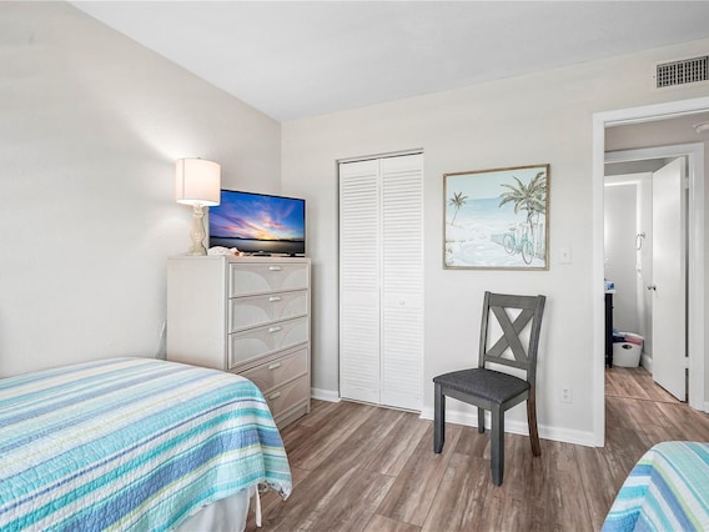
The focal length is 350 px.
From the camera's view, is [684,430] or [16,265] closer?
[16,265]

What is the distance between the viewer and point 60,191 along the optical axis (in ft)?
5.96

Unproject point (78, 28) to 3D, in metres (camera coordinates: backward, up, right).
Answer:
(-1.90, 1.24, -1.44)

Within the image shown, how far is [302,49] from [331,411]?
2.67 m

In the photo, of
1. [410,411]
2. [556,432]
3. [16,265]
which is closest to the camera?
[16,265]

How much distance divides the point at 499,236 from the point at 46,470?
2.56 metres

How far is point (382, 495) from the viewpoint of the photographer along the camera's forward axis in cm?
185

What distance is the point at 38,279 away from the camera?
173 cm

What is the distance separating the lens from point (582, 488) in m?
1.85

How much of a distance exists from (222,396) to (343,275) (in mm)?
1874

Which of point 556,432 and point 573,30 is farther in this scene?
point 556,432

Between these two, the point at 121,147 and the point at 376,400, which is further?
the point at 376,400

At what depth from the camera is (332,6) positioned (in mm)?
1843

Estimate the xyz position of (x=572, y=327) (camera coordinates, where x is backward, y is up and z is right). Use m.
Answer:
(-2.36, -0.42, 1.48)

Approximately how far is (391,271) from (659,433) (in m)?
2.22

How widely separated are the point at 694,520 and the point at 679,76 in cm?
249

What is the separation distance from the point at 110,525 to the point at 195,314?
127cm

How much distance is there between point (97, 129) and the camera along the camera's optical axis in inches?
78.0

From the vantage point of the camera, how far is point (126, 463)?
42.3 inches

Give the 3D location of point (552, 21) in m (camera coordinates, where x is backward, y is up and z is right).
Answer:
(-1.93, 1.35, 1.09)

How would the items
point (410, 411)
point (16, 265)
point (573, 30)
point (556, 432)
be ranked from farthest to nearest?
1. point (410, 411)
2. point (556, 432)
3. point (573, 30)
4. point (16, 265)

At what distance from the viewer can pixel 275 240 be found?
2.86 metres

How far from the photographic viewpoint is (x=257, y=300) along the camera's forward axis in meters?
2.36
